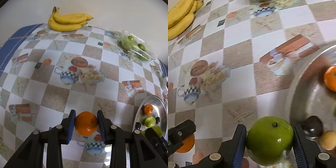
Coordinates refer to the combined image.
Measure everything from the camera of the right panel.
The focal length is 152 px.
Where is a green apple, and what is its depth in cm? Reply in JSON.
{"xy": [270, 143], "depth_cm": 9.4}
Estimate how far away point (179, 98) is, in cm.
30.3
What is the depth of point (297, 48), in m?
0.253
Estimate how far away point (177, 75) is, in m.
0.334
